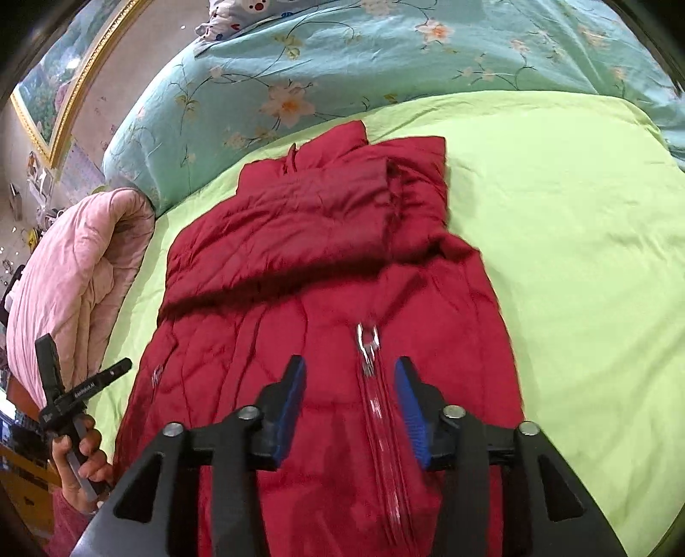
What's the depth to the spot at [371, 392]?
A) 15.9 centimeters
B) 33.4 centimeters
A) 15.9 centimeters
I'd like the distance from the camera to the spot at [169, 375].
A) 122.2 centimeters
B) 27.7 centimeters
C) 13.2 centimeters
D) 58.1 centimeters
B) 27.7 centimeters
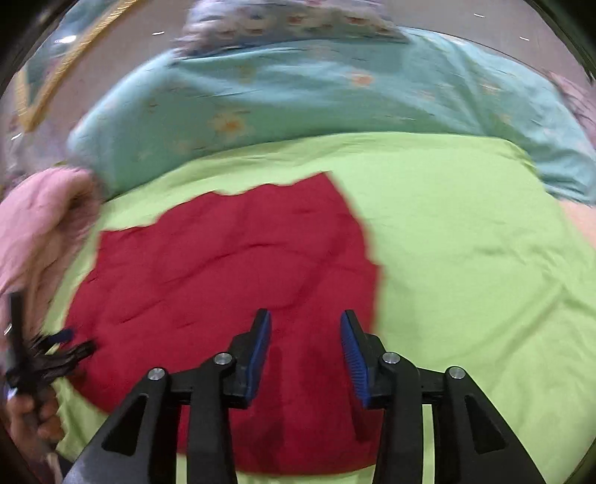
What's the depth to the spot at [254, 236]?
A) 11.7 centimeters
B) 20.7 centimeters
B) 20.7 centimeters
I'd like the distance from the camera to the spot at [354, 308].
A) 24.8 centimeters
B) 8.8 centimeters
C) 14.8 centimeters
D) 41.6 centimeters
C) 14.8 centimeters
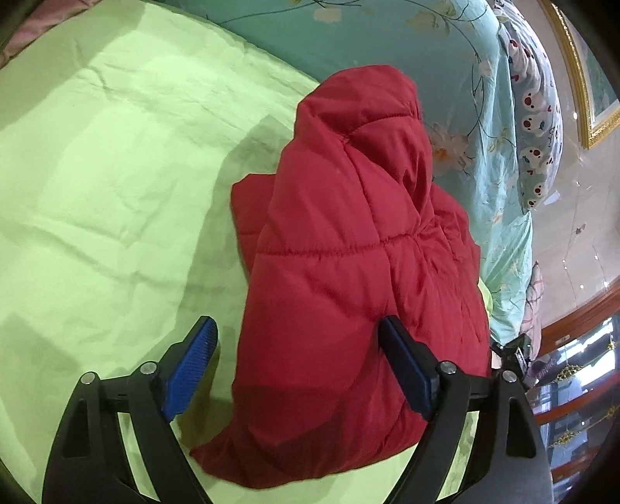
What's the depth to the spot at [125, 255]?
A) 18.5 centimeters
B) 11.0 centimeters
B) 11.0 centimeters
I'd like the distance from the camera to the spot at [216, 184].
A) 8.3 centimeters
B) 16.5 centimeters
B) 16.5 centimeters
